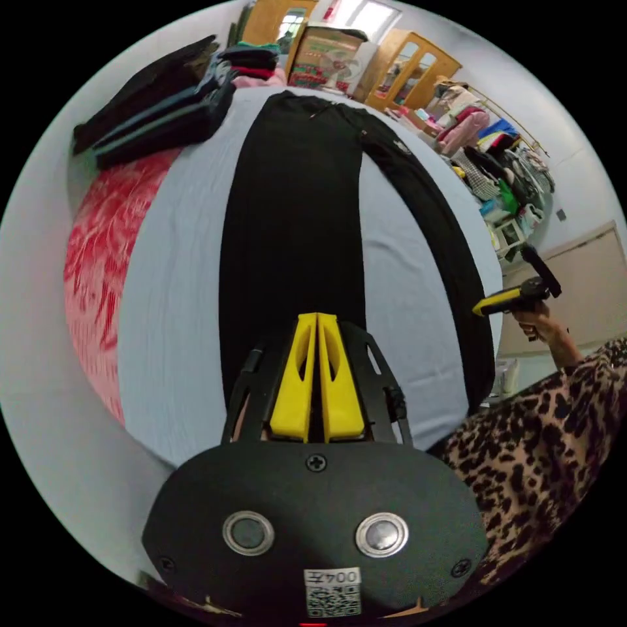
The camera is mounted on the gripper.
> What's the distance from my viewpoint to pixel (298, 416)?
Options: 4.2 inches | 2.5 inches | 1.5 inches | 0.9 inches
2.5 inches
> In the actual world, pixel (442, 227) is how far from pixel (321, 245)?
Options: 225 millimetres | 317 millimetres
317 millimetres
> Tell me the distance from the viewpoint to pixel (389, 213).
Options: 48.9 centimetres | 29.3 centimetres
29.3 centimetres
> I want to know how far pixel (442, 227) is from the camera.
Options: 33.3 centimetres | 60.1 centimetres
33.3 centimetres
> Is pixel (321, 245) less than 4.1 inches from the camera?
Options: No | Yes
No
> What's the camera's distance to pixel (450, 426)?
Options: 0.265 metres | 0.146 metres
0.265 metres
